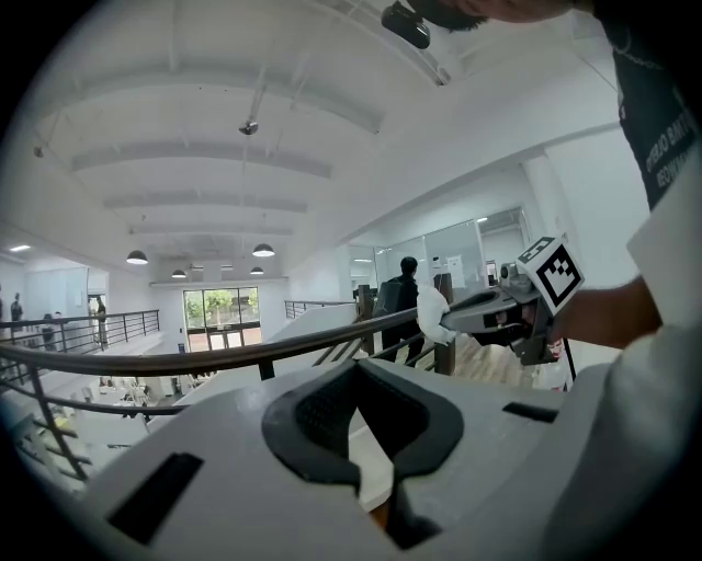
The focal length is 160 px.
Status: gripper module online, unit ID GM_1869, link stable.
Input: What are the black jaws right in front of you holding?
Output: The black jaws in front of me don't appear to be holding anything.
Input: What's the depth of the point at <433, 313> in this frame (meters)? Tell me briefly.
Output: The point at <433, 313> sits about 0.2 meters away.
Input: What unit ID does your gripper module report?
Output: My gripper module reports the unit ID GM_1869.
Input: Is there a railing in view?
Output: Yes, there is.
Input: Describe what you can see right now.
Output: I see a bright white indoor space from an upper level, with a dark handrail, hanging lamps, a few people, and a hand-held device with a black-and-white marker cube holding something white near the rail.
